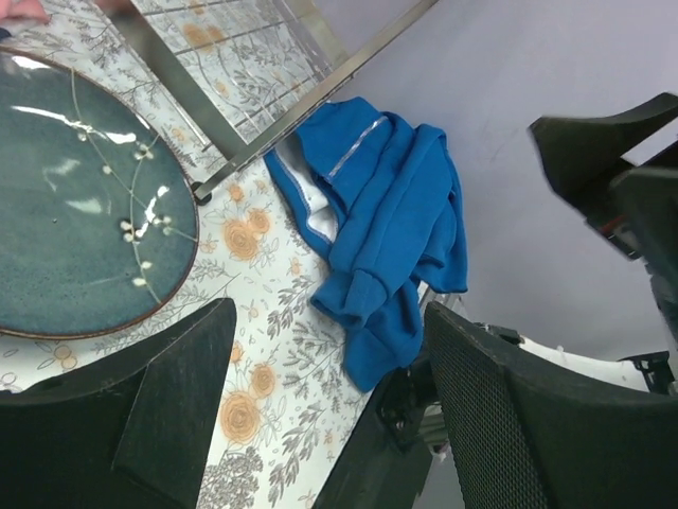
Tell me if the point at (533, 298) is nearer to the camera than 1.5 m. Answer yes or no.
yes

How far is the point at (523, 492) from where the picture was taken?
0.073 m

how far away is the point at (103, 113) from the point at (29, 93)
0.050 m

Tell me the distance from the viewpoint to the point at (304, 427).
0.396 m

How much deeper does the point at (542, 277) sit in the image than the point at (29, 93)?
0.438 m

